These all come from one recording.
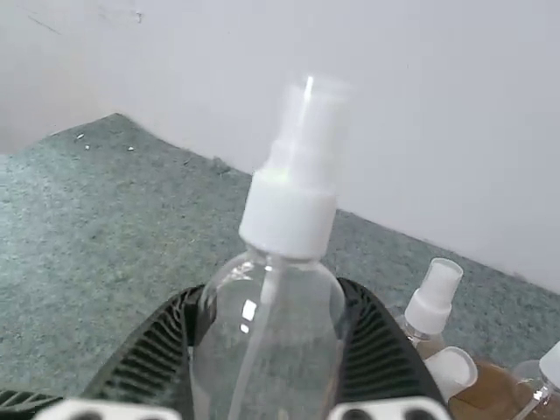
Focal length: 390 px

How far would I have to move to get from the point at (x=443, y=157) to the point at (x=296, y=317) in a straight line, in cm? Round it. 47 centimetres
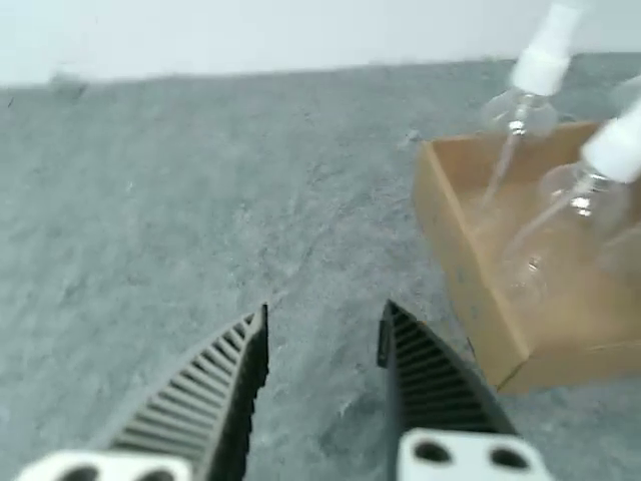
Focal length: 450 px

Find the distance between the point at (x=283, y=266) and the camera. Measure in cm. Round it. 31 centimetres
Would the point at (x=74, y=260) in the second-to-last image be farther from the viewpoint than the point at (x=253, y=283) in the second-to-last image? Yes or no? yes
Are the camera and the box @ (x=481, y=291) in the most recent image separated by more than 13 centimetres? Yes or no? yes
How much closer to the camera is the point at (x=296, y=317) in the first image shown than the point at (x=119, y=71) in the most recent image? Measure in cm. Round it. 35 centimetres
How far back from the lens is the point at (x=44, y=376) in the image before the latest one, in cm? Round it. 34 centimetres
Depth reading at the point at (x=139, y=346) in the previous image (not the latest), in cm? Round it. 10 centimetres
